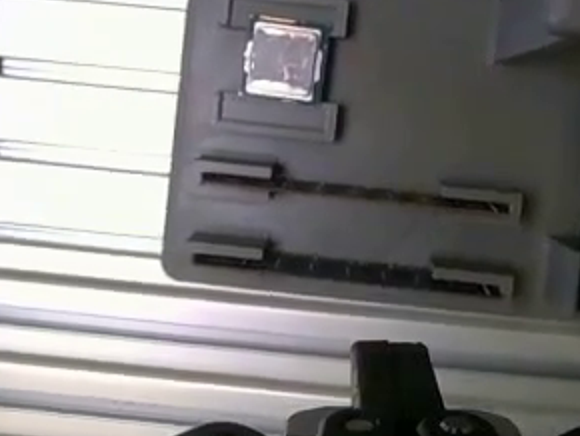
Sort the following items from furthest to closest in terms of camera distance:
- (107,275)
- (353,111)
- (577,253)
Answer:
(107,275), (353,111), (577,253)

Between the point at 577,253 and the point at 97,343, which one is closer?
the point at 577,253

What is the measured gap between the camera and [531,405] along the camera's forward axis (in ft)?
1.241

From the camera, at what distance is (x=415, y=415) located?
12.7 cm

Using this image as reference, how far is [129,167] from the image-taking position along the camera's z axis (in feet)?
1.239

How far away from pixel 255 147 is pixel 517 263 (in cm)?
13.1

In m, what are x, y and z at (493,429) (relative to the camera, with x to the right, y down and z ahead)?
(0.030, 0.030, 0.117)

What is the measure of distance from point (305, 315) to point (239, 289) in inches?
1.31

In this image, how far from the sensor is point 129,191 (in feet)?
1.244

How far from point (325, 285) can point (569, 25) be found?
185 millimetres

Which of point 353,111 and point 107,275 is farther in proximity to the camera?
point 107,275

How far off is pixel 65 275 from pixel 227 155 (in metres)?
0.099

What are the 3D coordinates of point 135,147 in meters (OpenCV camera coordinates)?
(-0.073, -0.034, 0.376)

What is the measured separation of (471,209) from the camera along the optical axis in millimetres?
343

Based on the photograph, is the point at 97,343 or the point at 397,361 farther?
the point at 97,343

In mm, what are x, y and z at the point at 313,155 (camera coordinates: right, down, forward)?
(11, -29, 362)

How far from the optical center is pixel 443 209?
0.352 meters

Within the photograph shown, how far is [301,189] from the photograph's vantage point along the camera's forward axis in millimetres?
362

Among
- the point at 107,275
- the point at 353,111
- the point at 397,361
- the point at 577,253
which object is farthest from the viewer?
the point at 107,275

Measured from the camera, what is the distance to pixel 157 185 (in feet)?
1.239

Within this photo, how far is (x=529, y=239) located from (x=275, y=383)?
0.449 ft

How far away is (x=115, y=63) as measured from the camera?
0.372 m

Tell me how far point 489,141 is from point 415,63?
0.162 ft
